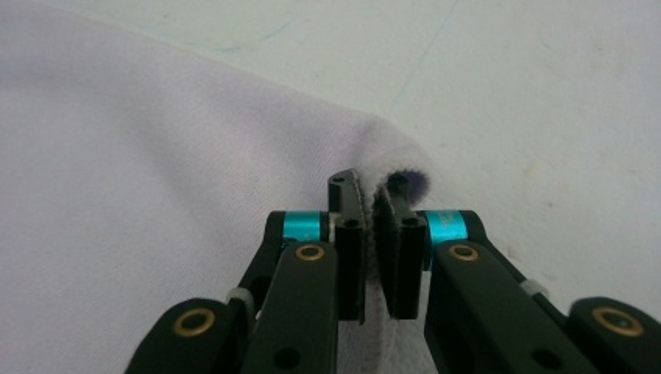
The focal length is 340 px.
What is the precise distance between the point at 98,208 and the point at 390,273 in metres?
0.12

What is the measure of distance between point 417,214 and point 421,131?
0.181ft

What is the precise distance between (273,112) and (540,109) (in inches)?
3.96

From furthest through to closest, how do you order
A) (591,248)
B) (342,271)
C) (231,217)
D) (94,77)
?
(94,77) > (231,217) > (591,248) > (342,271)

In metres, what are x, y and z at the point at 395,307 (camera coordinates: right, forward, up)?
(0.015, 0.078, -0.028)

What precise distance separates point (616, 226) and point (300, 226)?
0.10 m

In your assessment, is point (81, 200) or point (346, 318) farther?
point (81, 200)

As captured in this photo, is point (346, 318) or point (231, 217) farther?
point (231, 217)

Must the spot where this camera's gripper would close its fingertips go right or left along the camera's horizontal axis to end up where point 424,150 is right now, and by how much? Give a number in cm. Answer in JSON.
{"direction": "right", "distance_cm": 2.5}

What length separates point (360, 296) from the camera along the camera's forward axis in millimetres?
80

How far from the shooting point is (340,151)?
115mm

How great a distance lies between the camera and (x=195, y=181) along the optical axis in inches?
5.27

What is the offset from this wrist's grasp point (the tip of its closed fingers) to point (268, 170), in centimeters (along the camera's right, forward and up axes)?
(-3.0, 0.5, 1.2)

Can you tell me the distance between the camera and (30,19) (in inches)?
8.46

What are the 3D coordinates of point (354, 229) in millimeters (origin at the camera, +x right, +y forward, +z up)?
(5, 75, -10)

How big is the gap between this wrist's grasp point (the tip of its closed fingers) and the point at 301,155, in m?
0.03

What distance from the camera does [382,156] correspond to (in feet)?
0.35

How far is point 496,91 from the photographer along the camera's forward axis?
0.433 feet

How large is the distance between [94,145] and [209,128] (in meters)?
0.06

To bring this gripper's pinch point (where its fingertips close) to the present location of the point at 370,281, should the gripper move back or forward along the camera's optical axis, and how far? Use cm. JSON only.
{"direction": "back", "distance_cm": 2.4}

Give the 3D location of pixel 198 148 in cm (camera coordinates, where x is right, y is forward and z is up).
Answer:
(-5.5, 14.1, 1.6)

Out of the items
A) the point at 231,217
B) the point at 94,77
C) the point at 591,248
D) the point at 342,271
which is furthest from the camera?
the point at 94,77

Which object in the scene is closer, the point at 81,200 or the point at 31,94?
the point at 81,200

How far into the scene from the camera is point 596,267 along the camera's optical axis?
0.321 feet

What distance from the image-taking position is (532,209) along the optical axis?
4.27 inches

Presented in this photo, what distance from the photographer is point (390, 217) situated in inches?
3.17

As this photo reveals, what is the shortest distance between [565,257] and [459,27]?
10.7 centimetres
